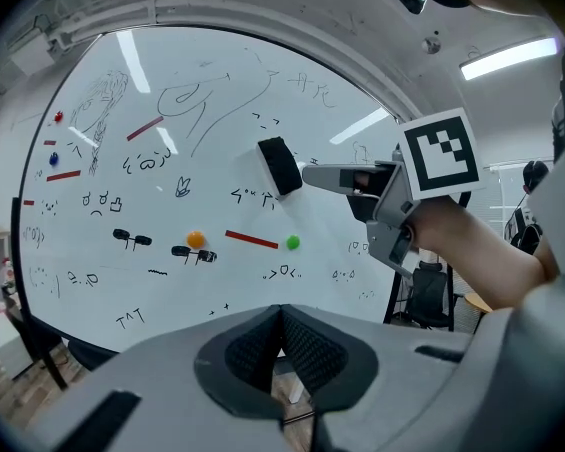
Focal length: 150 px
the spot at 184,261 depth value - 0.234 meters
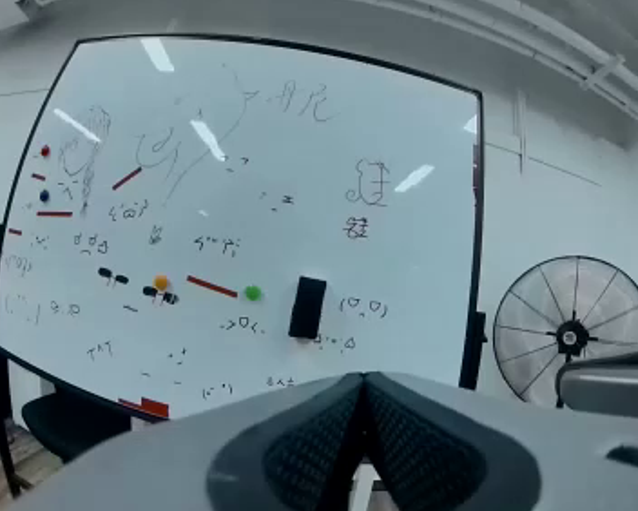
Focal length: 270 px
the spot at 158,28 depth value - 1.506 meters
